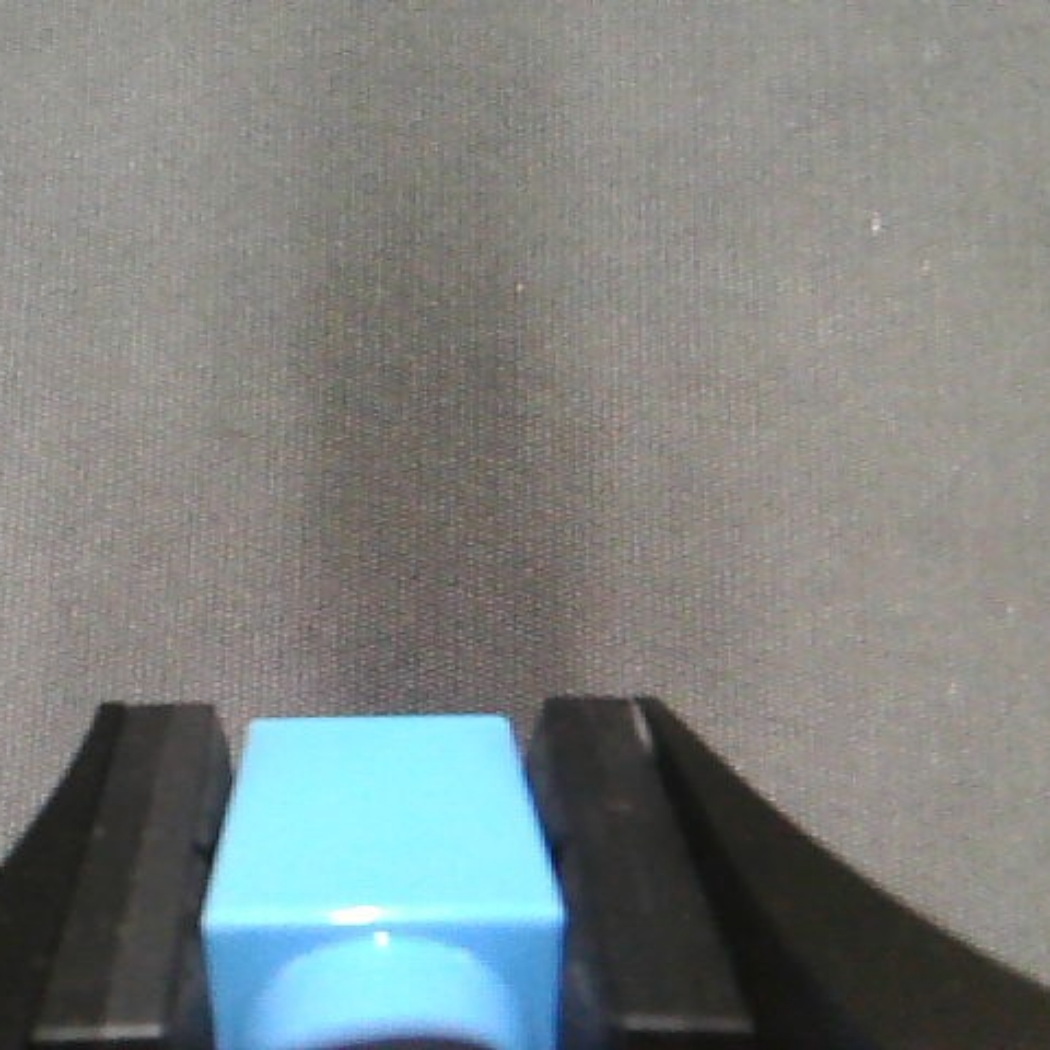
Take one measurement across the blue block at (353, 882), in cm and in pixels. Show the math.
Actual size ≈ 2.7 cm
Edge pixels: (208, 882), (558, 882)
Apparent size = 558 - 208 = 350 px
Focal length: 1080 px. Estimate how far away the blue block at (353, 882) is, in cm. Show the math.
Depth = focal length × actual size / apparent size = 1080 × 2.7 / 350 = 8.3 cm
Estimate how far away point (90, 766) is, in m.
0.10
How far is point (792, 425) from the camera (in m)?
0.26
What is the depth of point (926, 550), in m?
0.26
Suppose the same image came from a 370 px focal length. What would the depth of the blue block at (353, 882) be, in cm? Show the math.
Depth = focal length × actual size / apparent size = 370 × 2.7 / 350 = 2.9 cm
